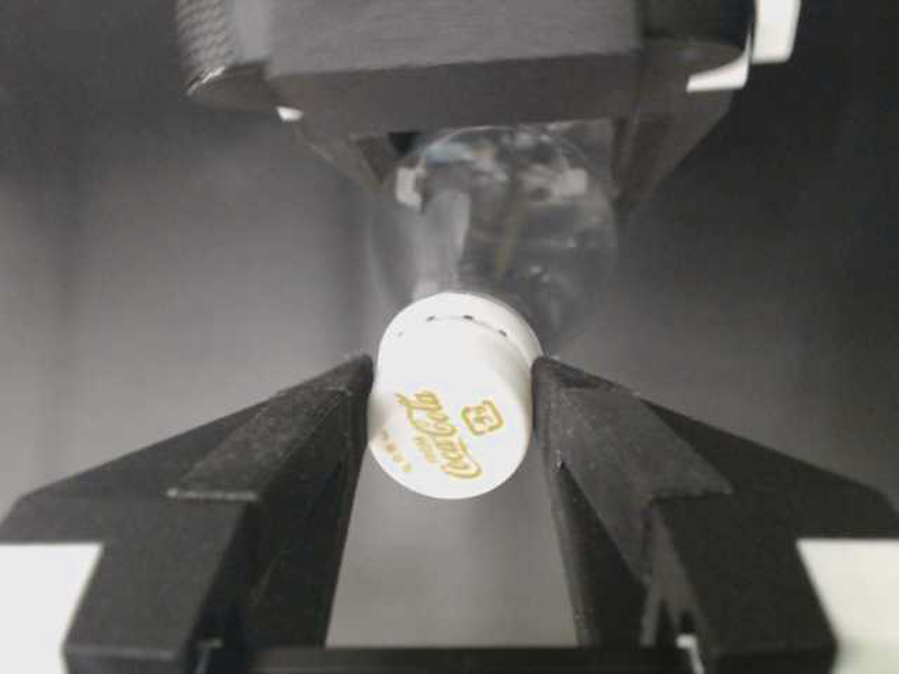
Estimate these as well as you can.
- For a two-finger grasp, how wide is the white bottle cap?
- About 27 millimeters
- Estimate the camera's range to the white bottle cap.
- About 150 millimeters
